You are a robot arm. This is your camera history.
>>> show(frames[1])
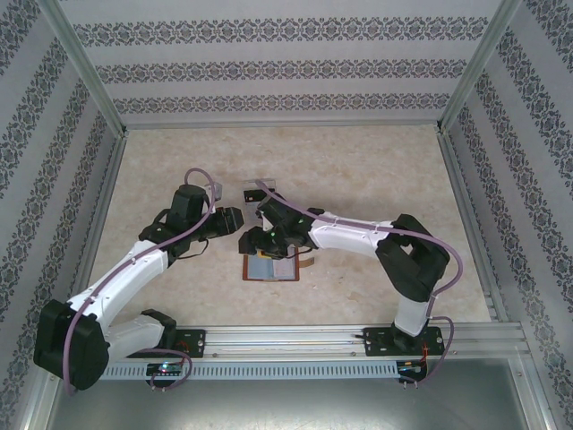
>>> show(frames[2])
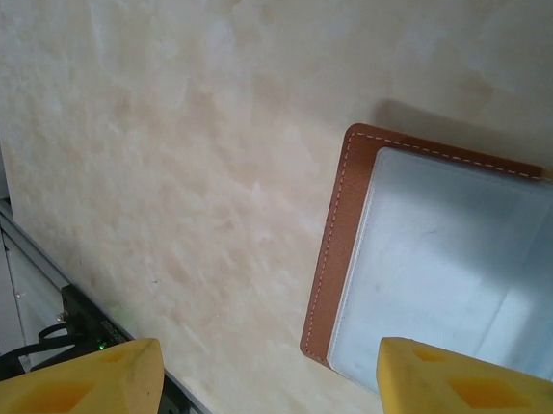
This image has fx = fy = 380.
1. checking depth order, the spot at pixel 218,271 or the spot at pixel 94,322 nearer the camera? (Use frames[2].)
Comparing how far the spot at pixel 218,271 and the spot at pixel 94,322 are from the camera, the nearer is the spot at pixel 218,271.
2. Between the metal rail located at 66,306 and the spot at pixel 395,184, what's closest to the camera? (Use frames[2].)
Between the spot at pixel 395,184 and the metal rail located at 66,306, the nearer to the camera turns out to be the spot at pixel 395,184.
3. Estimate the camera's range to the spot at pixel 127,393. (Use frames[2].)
The depth of the spot at pixel 127,393 is 7.1 cm.
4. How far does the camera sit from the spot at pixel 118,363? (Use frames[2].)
The depth of the spot at pixel 118,363 is 7.5 cm.
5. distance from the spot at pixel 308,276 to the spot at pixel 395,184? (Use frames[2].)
The spot at pixel 308,276 and the spot at pixel 395,184 sit about 7.1 cm from each other.
